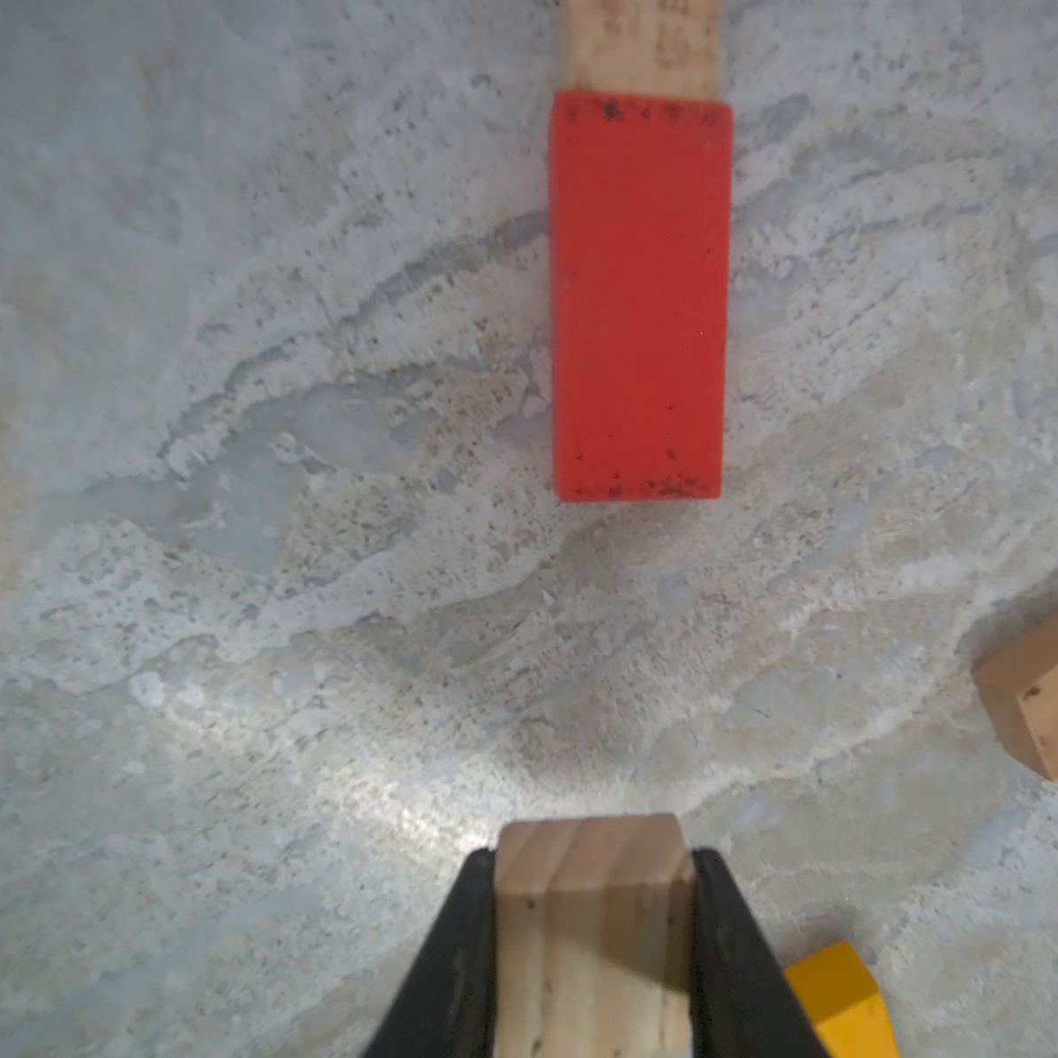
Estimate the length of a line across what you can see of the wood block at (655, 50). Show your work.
True size ≈ 2.4 cm
Edge pixels: (565, 50), (719, 50)
Apparent size = 719 − 565 = 154 px
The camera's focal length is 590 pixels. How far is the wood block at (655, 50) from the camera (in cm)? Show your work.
Distance from the camera = focal length × true size / apparent size = 590 × 2.4 / 154 = 9.2 cm
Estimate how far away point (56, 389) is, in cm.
9.9
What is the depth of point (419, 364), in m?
0.107
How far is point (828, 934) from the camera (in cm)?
14.5
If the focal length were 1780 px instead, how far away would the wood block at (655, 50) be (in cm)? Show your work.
Distance from the camera = focal length × true size / apparent size = 1780 × 2.4 / 154 = 27.7 cm
